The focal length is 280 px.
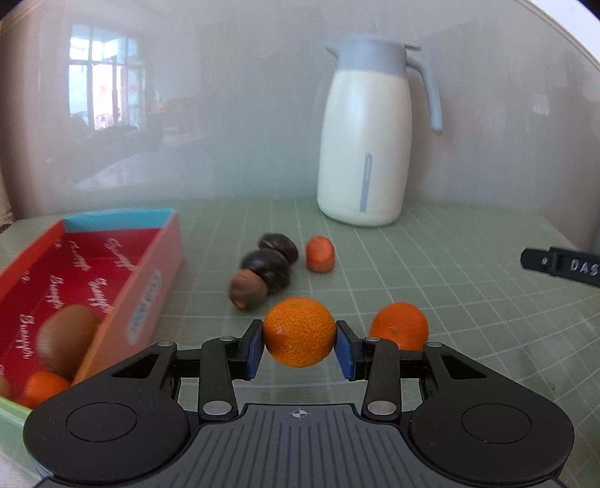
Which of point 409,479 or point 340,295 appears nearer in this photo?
point 409,479

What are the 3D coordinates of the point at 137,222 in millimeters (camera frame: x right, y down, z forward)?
(-174, -39, 262)

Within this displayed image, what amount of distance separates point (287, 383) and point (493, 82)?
60.8 cm

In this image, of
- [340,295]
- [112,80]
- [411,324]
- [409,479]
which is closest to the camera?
[409,479]

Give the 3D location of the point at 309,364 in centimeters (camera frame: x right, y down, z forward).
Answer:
(0.4, 4.8, 12.3)

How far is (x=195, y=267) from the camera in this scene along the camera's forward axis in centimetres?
27.5

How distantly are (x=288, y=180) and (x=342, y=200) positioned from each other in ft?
0.467

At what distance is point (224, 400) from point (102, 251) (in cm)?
30.0

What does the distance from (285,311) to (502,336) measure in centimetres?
20.7

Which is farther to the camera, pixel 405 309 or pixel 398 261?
pixel 398 261

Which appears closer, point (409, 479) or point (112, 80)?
point (409, 479)

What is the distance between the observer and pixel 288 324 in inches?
4.76

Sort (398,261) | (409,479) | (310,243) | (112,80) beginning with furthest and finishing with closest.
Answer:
(112,80), (398,261), (310,243), (409,479)

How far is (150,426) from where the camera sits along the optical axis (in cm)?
4.8

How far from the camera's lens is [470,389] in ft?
0.200

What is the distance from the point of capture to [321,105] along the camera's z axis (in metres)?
0.403

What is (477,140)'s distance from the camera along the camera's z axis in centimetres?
43.1

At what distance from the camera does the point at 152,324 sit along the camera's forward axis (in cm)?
19.1

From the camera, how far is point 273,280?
0.753 ft

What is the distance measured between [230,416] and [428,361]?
0.212 ft

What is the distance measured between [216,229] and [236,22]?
0.339 meters

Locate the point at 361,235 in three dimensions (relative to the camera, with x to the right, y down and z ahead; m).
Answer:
(0.078, -0.031, 0.351)

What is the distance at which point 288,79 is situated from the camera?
1.239 ft
